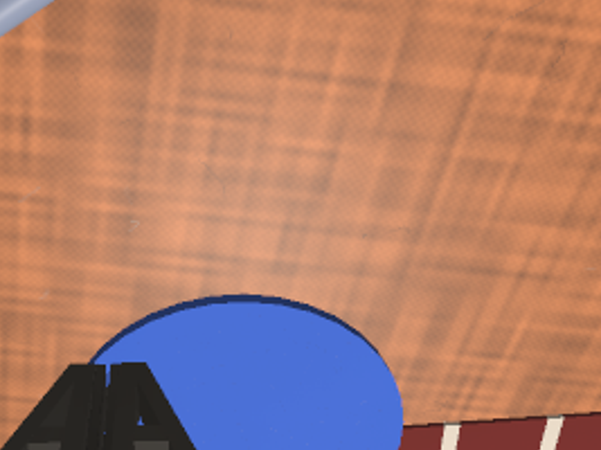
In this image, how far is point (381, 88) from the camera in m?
0.157

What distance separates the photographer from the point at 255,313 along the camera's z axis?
0.564 feet

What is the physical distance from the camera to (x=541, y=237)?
0.185 m

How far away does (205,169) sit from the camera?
0.512ft

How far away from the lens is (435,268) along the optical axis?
18.3cm

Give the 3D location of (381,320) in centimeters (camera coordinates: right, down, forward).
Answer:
(2.1, 2.7, 18.8)

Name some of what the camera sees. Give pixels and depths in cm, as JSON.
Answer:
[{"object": "coaster", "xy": [266, 410], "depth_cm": 18.8}]

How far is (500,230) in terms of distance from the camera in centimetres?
18.2

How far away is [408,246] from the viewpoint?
0.178 m

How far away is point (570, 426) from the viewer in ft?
0.718
